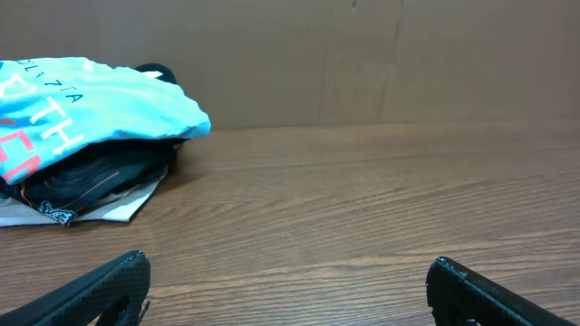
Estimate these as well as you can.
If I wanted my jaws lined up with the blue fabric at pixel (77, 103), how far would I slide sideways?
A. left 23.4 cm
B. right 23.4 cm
A

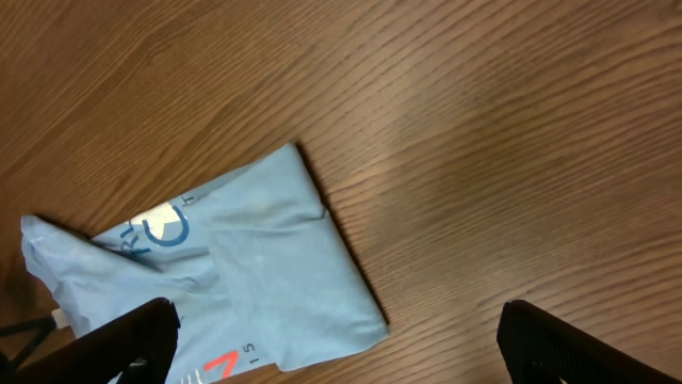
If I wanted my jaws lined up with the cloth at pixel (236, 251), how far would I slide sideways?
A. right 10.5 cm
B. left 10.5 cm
B

